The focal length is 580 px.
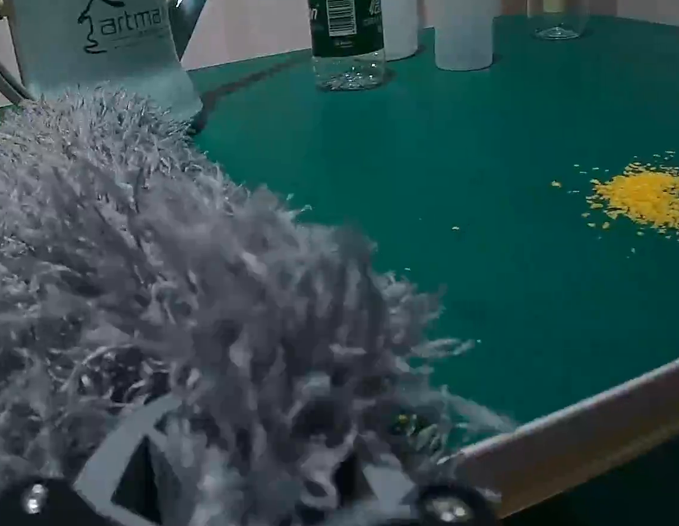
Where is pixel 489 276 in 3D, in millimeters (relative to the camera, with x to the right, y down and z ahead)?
(56, 5, 220)

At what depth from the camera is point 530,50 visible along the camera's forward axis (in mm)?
569

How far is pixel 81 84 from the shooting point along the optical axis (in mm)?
352

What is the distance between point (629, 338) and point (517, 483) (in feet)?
0.19

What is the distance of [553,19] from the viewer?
1.996ft

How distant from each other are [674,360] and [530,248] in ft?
0.25

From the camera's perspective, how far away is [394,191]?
11.58 inches

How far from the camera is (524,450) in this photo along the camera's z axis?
0.16 m

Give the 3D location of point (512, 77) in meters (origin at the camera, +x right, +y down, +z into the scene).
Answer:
(0.146, -0.152, 0.480)

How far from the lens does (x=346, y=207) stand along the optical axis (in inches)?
11.12

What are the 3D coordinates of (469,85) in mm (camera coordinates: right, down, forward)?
(109, -144, 473)

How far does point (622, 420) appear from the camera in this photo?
17.0cm

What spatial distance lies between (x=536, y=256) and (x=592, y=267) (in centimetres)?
2.0

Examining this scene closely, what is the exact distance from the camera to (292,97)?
0.48 metres

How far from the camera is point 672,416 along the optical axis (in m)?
0.18

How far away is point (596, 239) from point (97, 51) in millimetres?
308
